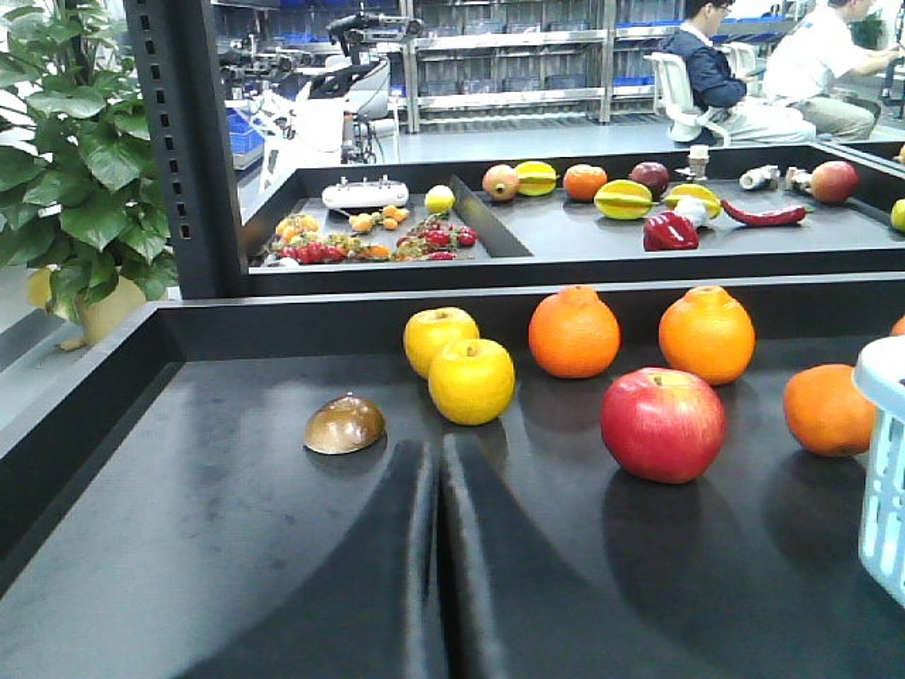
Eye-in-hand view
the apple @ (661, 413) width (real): 9.4 cm
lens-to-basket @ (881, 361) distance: 42.6 cm
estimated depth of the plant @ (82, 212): 205.4 cm
